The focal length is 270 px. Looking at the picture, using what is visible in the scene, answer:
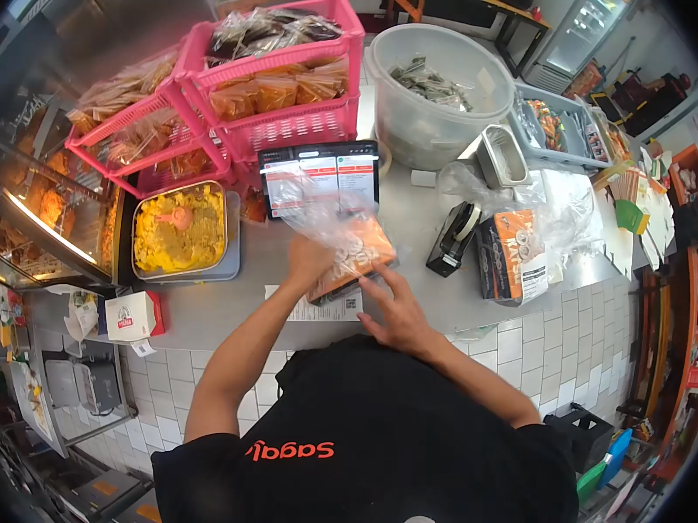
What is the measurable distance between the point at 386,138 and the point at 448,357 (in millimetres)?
488

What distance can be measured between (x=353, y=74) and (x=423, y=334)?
438 mm

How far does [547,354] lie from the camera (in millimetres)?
1361

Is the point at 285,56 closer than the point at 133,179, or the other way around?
the point at 285,56

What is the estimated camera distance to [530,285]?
0.45 m

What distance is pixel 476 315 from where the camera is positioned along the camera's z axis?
0.61m

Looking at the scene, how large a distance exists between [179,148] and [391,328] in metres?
0.53

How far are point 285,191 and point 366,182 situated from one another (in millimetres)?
210

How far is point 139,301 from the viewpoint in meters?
0.51

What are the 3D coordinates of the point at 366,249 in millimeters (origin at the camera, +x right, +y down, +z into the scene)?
(30, -20, 463)

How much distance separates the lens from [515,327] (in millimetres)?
1372

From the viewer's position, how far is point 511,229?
471mm

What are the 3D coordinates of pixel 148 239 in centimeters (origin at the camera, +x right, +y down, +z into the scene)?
(-49.0, -5.3, 52.3)

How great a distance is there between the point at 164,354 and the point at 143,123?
150.8 cm

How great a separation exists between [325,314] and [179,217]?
0.41 m

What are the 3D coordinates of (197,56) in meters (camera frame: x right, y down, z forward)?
(-0.262, -0.363, 0.311)

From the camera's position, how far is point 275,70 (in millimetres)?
436

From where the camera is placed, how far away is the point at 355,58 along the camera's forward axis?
1.101ft

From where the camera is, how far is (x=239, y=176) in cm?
60.3

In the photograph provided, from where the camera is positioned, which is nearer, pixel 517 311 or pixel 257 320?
pixel 257 320
